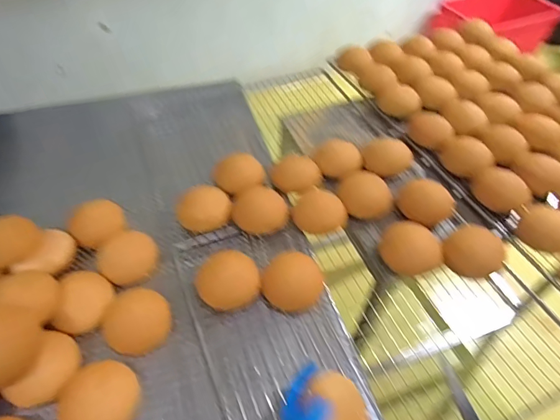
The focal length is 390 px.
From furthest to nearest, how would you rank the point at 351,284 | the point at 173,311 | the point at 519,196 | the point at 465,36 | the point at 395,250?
the point at 465,36 → the point at 351,284 → the point at 519,196 → the point at 395,250 → the point at 173,311

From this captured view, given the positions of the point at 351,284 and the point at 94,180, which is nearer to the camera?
the point at 351,284

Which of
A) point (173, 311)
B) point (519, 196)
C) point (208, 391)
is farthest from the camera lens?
point (519, 196)

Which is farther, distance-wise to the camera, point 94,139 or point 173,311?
point 94,139

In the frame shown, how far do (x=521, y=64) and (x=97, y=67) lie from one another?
6.417 feet

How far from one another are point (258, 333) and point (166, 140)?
514 mm

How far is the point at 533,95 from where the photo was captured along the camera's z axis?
3.399ft

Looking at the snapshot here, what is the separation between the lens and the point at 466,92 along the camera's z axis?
3.425ft

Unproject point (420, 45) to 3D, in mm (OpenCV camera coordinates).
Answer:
(394, -466, 1128)

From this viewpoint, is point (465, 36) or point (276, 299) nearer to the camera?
point (276, 299)

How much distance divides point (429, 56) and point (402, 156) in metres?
0.457

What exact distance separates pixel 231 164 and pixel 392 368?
55.1 centimetres

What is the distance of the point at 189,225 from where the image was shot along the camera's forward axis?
0.715 m

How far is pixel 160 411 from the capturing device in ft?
1.782

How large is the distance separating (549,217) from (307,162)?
463mm

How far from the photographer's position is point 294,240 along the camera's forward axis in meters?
0.724

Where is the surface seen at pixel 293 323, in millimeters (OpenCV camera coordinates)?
(20, 180, 623)

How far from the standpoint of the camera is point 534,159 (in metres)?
0.852

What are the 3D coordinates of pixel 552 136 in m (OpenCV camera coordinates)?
(0.604, -0.164, 0.904)

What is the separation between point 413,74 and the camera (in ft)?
3.481

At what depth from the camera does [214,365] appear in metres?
0.572

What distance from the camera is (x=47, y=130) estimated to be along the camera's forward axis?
116.0 centimetres

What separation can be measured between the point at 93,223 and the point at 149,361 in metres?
0.292
